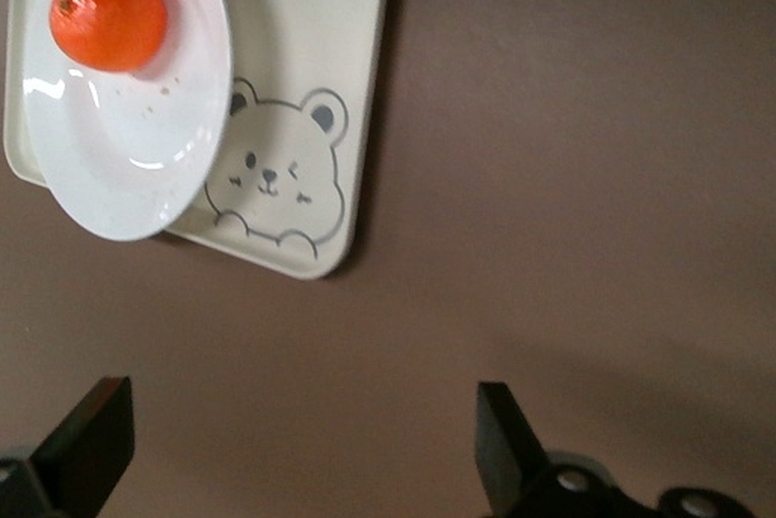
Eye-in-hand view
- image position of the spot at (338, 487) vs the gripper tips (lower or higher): lower
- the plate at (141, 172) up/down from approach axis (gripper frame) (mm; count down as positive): -34
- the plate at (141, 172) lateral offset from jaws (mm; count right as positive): -142
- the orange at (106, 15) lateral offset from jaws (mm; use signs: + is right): -143
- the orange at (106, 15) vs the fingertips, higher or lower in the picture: higher
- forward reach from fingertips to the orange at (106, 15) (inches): 9.0
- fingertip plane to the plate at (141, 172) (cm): 28.3
